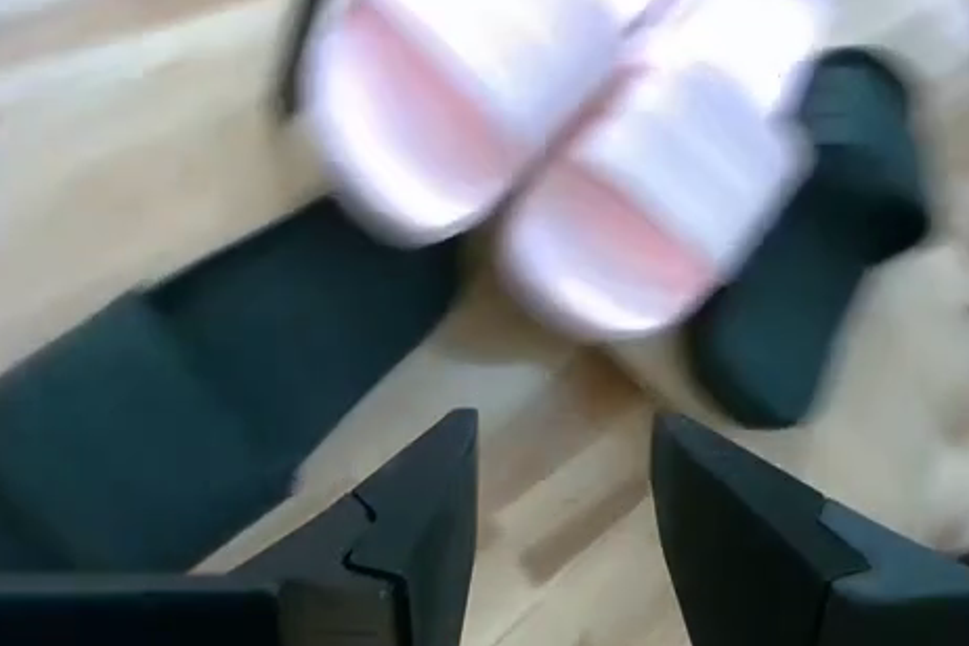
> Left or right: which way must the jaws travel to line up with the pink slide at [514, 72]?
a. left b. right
a
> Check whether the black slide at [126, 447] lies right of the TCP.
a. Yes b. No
b
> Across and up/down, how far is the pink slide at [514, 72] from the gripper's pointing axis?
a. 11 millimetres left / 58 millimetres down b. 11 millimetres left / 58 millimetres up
b
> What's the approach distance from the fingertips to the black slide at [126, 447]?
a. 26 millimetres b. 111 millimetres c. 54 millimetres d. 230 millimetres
b
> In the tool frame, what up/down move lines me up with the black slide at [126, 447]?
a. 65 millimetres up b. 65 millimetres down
b
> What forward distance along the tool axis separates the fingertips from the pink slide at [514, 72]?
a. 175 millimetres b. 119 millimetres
a
